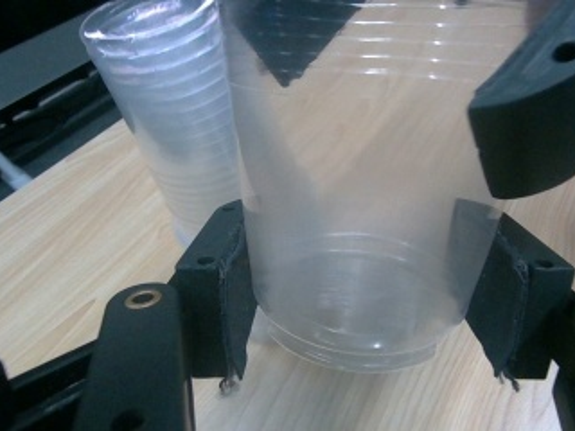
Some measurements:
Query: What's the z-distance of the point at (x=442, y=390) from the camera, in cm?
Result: Approx. 20.0 cm
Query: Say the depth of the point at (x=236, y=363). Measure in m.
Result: Approx. 0.083 m
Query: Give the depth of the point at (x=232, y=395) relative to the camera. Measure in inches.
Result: Approx. 8.9 in
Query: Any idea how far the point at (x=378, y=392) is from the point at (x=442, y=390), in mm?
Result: Approx. 34 mm
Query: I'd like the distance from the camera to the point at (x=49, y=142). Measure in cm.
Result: Approx. 168.9 cm
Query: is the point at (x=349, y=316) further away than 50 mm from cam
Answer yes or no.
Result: Yes
